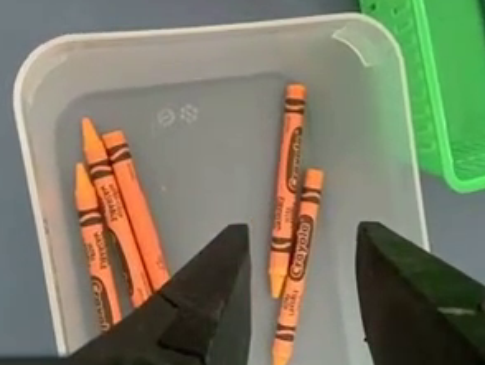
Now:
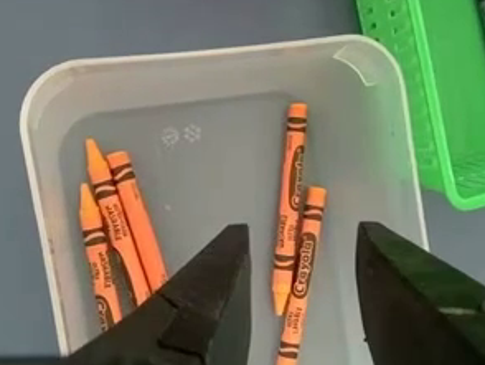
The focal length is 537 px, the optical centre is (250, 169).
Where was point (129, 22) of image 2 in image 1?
[125, 0]
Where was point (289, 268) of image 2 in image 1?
[286, 250]
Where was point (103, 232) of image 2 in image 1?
[98, 212]
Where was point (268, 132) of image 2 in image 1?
[265, 114]
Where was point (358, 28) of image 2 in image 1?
[357, 8]
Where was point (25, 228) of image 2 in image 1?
[20, 208]
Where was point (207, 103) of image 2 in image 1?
[204, 83]
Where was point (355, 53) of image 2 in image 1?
[354, 33]
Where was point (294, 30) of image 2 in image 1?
[293, 11]
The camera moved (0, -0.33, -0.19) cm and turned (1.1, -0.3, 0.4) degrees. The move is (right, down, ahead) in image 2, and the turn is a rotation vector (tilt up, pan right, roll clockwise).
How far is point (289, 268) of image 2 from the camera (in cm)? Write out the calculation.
Same point in image 1: (286, 250)
Lens distortion: small
With the camera's turn undone = (286, 250) rotated by (-1.1, 0.3, -0.4) degrees = (290, 260)
Parallax in y = 260 - 268 = -8 px, too small to triangulate
Estimated depth ≈ 23.2 cm
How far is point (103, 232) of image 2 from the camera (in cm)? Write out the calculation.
Same point in image 1: (98, 212)
Lens distortion: small
With the camera's turn undone = (98, 212) rotated by (-1.1, 0.3, -0.4) degrees = (101, 223)
Parallax in y = 223 - 232 = -9 px, too small to triangulate
Estimated depth ≈ 21.0 cm
